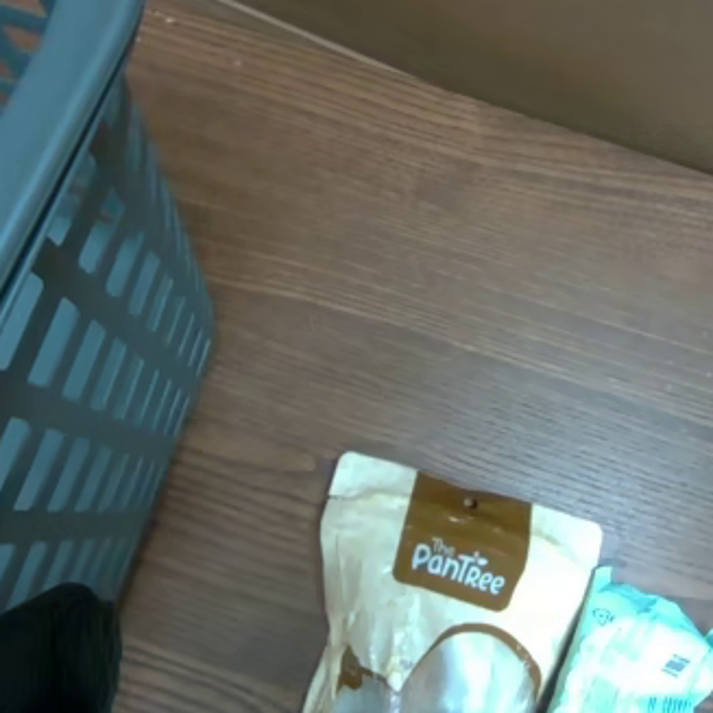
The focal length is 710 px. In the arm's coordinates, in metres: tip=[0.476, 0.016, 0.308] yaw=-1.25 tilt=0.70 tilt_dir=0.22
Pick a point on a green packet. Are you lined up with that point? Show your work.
Green packet: at (644, 666)
Where the gripper would land, going straight down: (399, 572)
Error right in the image ≈ 0.132 m
Error up in the image ≈ -0.048 m
Image right, in the arm's axes = (cos(yaw), sin(yaw)) = (cos(-1.25), sin(-1.25)) = (0.315, -0.949)
Image up, in the arm's axes = (-sin(yaw), cos(yaw)) = (0.949, 0.315)
Move = error right × image right + error up × image up = 0.132 × (0.315, -0.949) + (-0.048) × (0.949, 0.315) = (-0.004, -0.140) m
Target = tip + move = (0.476, 0.016) + (-0.004, -0.140) = (0.472, -0.124) m
Length of the move = √((-0.004)² + (-0.140)²) = 0.140 m
Lined up (within 0.02 m)? 0.140 ≥ 0.02, so no
